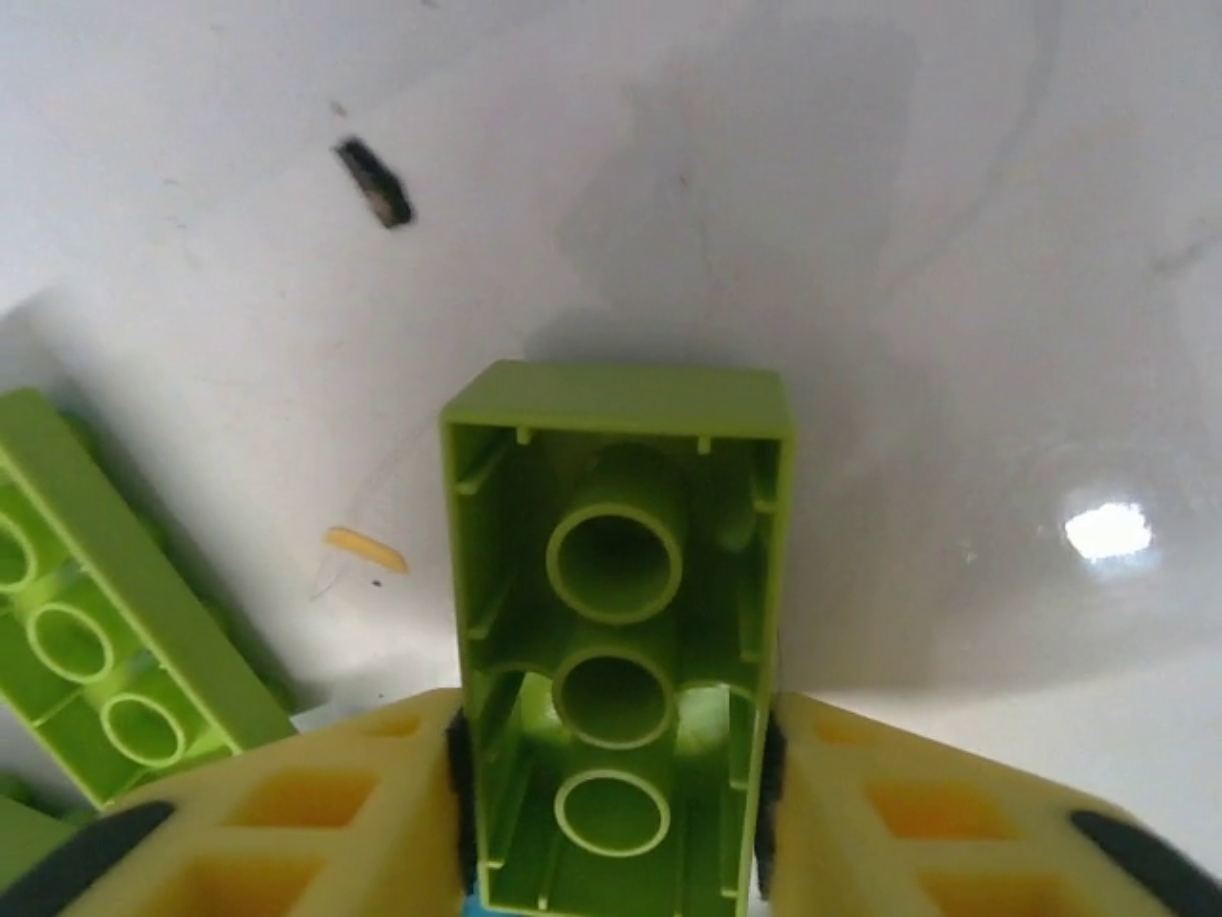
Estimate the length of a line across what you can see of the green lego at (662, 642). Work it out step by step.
Real span ≈ 3.3 cm
Endpoints: (459, 635), (773, 647)
Span in the image = √((773 − 459)² + (647 − 635)²) = 314 px
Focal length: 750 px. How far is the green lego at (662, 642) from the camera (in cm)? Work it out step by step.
Distance = focal length × real span / span in the image = 750 × 3.3 / 314 = 7.9 cm
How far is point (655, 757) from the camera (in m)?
0.090
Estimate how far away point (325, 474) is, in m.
0.100
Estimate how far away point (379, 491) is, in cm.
9.9
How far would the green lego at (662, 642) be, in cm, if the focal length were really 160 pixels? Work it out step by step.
Distance = focal length × real span / span in the image = 160 × 3.3 / 314 = 1.7 cm
